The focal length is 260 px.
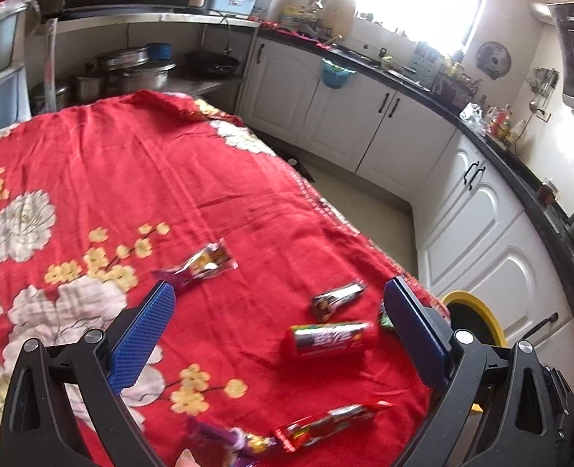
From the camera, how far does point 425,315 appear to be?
0.082 metres

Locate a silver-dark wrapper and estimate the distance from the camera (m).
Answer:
(339, 299), 0.276 m

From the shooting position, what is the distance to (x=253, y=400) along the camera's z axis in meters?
0.186

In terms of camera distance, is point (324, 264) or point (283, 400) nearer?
point (283, 400)

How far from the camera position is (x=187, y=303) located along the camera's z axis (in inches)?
8.87

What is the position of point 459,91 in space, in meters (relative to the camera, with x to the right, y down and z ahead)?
(1.226, -0.951, 1.284)

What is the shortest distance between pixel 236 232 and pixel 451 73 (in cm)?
188.3

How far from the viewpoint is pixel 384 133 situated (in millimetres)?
1305

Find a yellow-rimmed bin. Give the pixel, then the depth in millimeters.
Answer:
[464, 295], 449 millimeters

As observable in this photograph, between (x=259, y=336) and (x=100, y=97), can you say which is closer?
(x=259, y=336)

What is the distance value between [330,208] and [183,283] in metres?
0.260

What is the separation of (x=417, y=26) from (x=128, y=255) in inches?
82.70

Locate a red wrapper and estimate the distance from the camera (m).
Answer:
[331,424], 0.175 m

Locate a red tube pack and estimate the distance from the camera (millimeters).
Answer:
(333, 338), 225 millimeters

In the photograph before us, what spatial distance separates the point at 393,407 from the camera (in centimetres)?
20.7

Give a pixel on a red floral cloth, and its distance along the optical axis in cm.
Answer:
(118, 165), 30.4 cm

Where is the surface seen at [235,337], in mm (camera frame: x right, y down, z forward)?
(-46, 97, 222)

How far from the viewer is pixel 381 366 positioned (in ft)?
0.794

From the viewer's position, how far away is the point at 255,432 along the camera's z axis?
0.544 ft

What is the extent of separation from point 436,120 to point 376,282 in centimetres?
127.4

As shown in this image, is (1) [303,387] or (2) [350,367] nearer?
(1) [303,387]

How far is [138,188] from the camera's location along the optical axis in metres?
0.292
